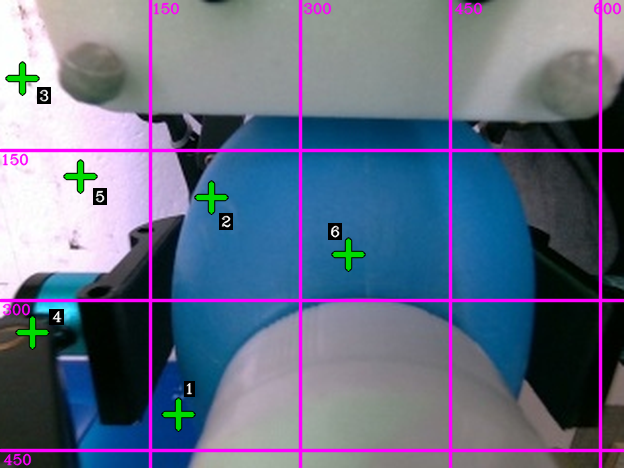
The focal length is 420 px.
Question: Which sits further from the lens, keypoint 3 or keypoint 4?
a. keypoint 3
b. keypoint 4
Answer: a. keypoint 3

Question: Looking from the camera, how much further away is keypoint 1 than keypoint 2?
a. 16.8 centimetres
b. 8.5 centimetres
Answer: a. 16.8 centimetres

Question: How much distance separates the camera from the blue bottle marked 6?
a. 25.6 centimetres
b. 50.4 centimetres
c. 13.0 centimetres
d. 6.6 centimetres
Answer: d. 6.6 centimetres

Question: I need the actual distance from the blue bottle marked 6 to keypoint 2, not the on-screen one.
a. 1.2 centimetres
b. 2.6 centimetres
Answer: b. 2.6 centimetres

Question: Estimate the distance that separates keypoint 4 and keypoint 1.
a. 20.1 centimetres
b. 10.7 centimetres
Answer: a. 20.1 centimetres

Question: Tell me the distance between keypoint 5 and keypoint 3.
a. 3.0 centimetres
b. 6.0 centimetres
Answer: b. 6.0 centimetres

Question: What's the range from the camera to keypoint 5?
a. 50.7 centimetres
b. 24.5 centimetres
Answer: b. 24.5 centimetres

